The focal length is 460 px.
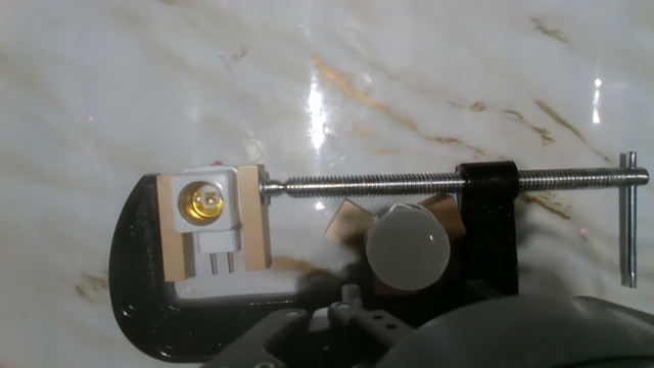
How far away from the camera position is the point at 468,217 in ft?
1.095

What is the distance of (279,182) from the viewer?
1.103 ft

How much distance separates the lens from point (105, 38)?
34.4 centimetres

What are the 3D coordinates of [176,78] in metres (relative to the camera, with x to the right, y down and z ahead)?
(-0.118, -0.081, 0.347)

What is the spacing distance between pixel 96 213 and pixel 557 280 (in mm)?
354

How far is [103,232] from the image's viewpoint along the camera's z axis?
35.0 cm

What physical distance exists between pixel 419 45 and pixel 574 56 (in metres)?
0.118

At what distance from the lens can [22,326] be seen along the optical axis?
352 mm

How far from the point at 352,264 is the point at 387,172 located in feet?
0.247

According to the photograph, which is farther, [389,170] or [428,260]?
[389,170]

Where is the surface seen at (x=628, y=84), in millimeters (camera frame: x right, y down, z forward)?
(224, -77, 351)

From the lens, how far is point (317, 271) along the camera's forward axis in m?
0.354

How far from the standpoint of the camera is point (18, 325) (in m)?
0.352

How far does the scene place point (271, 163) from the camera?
350 mm

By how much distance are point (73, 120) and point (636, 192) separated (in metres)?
0.425

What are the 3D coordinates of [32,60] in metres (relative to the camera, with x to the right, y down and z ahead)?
(-0.224, -0.093, 0.344)

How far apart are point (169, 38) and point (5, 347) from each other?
0.267m

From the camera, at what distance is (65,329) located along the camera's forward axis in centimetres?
35.3

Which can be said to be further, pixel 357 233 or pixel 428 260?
pixel 357 233

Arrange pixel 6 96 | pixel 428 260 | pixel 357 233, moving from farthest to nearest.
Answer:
1. pixel 6 96
2. pixel 357 233
3. pixel 428 260

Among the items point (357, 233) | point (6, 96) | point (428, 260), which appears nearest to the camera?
point (428, 260)

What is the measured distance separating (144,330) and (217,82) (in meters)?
0.190
